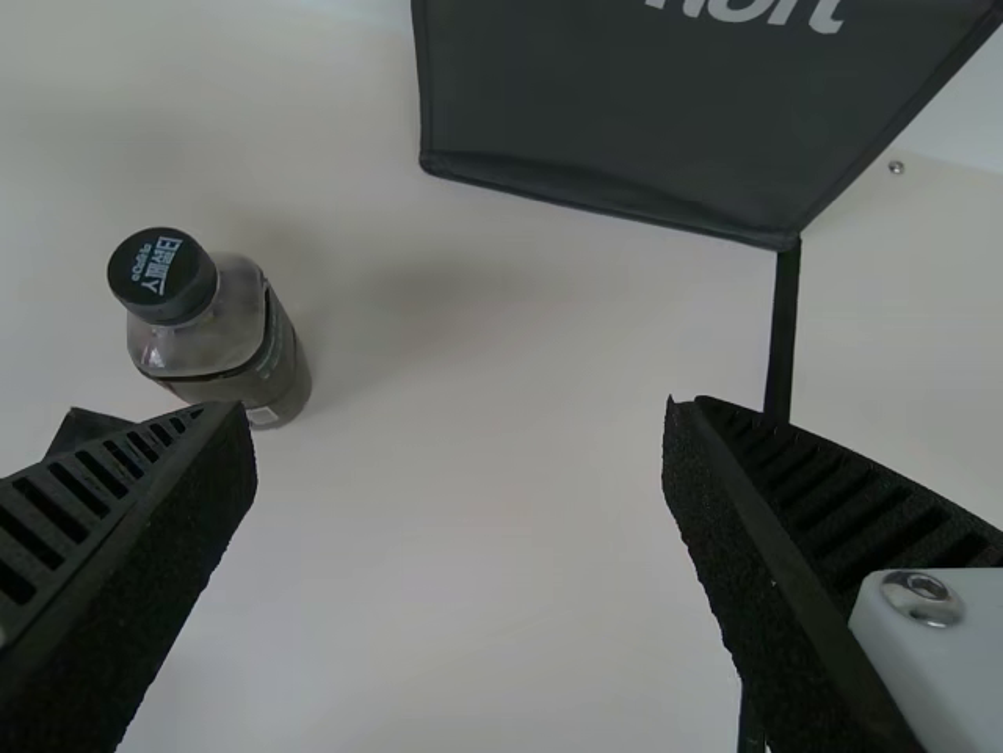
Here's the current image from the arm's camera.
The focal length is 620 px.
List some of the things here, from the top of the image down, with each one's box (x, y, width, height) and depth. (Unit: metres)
1. black fabric bag: [412, 0, 591, 251]; 0.365 m
2. clear bottle: [108, 227, 204, 201]; 0.278 m

